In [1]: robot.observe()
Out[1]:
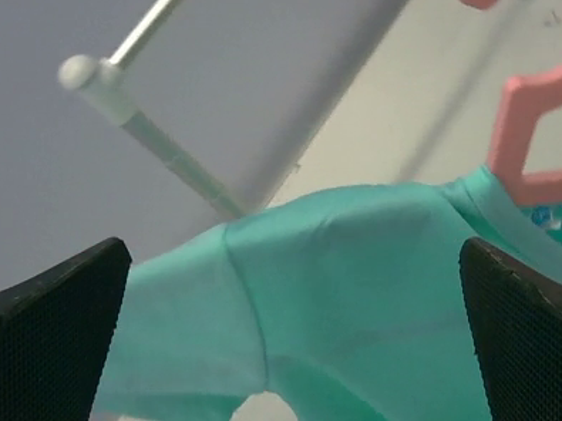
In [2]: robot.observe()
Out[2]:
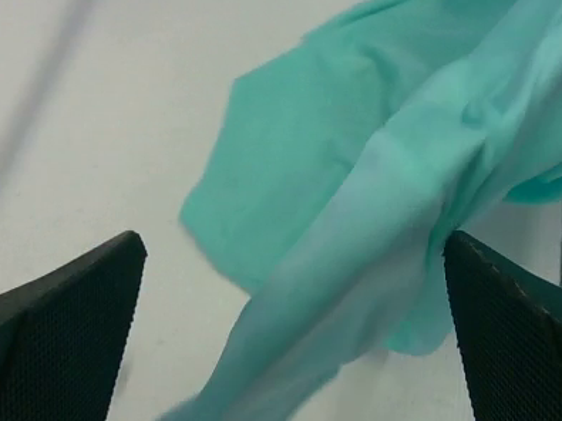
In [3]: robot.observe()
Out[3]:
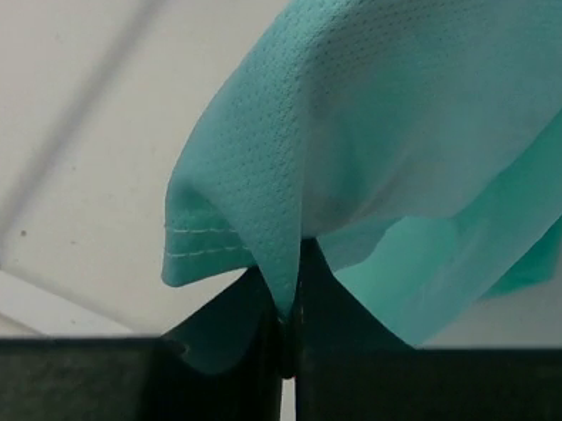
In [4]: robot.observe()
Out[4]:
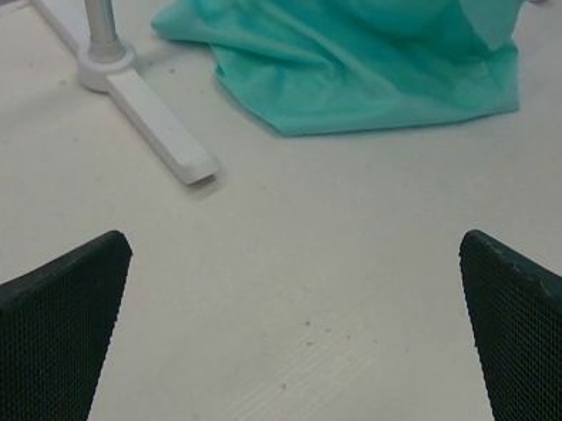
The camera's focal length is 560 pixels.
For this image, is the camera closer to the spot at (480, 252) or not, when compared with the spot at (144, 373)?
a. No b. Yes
b
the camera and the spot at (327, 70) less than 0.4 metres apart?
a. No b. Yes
a
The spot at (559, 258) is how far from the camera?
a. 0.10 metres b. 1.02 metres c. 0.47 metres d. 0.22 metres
c
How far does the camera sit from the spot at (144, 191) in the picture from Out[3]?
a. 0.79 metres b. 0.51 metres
b
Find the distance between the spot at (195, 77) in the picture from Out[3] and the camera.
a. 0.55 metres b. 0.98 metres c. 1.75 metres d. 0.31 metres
a
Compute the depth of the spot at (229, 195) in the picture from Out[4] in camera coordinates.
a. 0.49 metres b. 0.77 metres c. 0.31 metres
a
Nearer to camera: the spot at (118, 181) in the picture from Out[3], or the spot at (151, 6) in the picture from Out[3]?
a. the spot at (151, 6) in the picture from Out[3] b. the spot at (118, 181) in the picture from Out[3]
b
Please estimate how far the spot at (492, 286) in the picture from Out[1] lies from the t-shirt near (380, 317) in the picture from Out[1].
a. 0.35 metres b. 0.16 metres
b
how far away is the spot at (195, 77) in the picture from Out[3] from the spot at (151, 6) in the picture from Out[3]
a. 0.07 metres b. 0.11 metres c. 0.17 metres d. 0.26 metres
b
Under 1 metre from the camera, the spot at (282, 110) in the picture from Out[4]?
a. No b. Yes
b
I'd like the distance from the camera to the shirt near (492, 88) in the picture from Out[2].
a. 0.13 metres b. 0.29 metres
a
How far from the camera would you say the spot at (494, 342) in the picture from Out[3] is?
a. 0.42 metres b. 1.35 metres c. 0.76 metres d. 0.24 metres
a
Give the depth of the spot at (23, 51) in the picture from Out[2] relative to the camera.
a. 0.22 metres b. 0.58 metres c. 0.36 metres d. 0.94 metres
b
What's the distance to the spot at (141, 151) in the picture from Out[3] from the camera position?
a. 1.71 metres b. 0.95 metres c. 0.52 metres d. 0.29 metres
c
